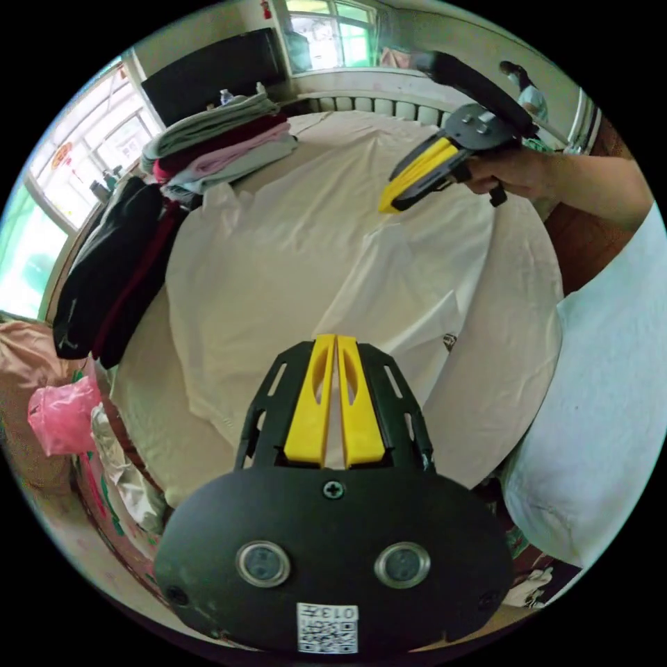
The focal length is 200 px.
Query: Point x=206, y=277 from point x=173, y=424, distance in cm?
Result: 26.5cm.
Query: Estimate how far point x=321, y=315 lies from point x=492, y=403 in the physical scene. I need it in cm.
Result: 27.3cm.
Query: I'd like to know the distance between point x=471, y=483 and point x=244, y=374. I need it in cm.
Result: 35.5cm.
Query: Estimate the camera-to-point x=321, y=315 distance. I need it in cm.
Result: 26.3cm.
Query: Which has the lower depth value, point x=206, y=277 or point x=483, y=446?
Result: Point x=483, y=446.
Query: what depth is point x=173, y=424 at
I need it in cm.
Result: 24.1cm.
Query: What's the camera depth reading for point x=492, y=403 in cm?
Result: 21.2cm.
